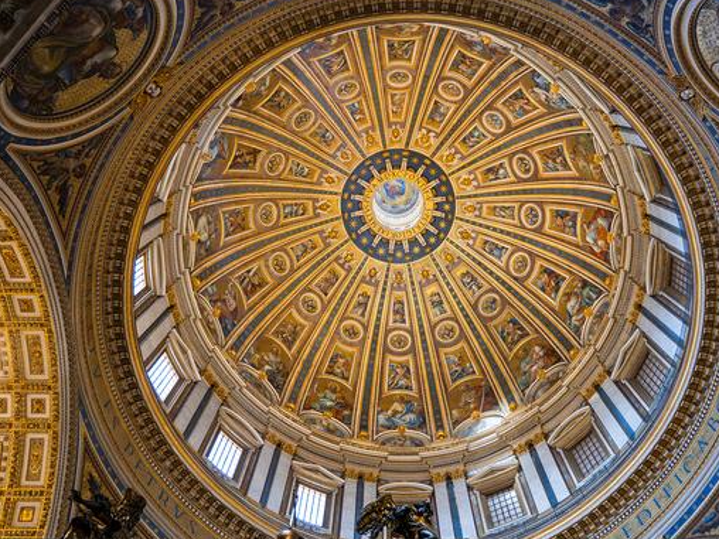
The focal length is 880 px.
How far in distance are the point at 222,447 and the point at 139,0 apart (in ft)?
42.3

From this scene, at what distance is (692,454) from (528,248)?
14057 millimetres

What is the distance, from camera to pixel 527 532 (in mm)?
20874

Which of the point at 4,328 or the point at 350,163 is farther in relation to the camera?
the point at 350,163

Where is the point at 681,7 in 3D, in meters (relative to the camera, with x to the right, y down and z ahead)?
(5.28, -4.29, 14.31)

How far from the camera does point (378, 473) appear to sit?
26.1m

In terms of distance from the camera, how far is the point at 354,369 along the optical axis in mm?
31376

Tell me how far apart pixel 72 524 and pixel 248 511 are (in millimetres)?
6180

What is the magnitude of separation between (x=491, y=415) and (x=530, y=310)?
4.25m

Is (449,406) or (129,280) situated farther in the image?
(449,406)

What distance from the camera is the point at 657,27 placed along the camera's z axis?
1523 centimetres

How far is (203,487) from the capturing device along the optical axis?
65.2ft

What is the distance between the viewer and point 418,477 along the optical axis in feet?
85.4

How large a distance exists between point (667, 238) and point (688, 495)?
20.1ft

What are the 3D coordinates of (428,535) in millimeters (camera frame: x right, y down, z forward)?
(1361, 5276, 17409)

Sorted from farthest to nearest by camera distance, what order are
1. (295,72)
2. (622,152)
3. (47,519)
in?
1. (295,72)
2. (622,152)
3. (47,519)

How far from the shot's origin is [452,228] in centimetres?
3350

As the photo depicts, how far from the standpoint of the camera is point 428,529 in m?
18.0

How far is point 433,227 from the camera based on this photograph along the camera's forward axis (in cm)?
3365

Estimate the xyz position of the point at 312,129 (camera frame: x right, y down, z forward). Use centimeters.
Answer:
(-165, -489, 3086)

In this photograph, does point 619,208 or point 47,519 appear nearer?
point 47,519

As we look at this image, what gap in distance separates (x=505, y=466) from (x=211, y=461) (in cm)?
812

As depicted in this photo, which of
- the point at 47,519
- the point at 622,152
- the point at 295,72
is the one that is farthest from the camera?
the point at 295,72
